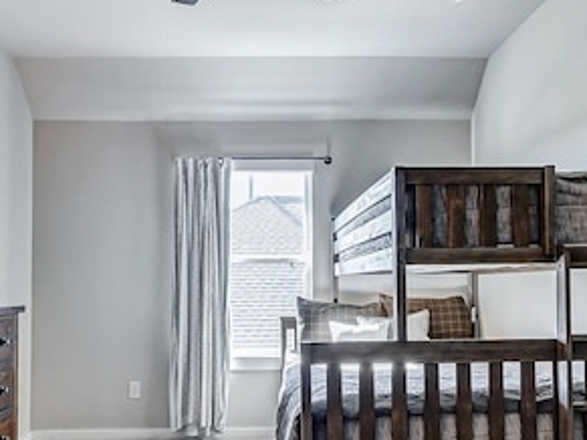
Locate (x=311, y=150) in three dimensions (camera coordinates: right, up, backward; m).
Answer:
(0.13, 0.51, -4.66)

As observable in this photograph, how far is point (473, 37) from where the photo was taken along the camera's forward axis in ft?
13.1

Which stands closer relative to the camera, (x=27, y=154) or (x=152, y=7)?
(x=152, y=7)

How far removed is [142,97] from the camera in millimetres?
4470

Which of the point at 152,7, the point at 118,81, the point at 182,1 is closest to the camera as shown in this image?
the point at 182,1

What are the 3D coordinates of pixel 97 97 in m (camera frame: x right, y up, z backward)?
(-1.41, 0.86, -4.46)

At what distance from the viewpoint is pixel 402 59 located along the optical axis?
14.3 ft

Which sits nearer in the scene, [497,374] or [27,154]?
[497,374]

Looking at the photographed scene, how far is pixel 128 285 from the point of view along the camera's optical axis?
14.7 feet

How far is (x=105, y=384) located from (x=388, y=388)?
8.63 feet

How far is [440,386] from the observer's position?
2.53 meters

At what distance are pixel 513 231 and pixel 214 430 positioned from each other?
109 inches

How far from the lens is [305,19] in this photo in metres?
3.63

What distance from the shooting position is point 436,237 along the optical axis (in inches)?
96.9

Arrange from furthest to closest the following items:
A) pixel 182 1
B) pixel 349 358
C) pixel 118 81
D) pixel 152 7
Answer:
pixel 118 81
pixel 152 7
pixel 182 1
pixel 349 358

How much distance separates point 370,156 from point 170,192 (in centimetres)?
152

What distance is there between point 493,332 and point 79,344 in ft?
9.70

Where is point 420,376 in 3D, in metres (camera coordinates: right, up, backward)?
(0.56, -0.70, -2.67)

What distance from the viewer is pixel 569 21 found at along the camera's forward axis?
321 centimetres

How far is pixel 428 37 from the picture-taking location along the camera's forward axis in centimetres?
398

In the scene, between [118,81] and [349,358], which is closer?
[349,358]

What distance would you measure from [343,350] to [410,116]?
2.80 m

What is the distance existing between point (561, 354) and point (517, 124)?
1910 millimetres
